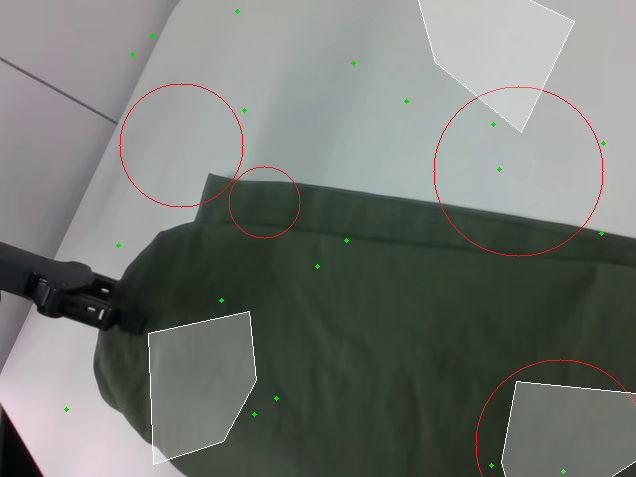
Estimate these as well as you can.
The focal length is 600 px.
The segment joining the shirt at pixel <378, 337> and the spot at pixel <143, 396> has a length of 9.0 inches.
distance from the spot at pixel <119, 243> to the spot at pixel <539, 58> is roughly 19.7 inches
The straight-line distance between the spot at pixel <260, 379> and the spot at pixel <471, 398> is 6.4 inches.
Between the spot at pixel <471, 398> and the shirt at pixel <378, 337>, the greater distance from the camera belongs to the shirt at pixel <378, 337>.
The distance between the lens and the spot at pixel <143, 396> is 19.3 inches.
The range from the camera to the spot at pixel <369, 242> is 15.8 inches.
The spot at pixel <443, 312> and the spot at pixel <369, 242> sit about 3.3 inches from each other.
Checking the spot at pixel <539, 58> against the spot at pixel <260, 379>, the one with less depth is the spot at pixel <539, 58>.
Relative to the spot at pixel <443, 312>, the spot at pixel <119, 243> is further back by 13.7 inches.
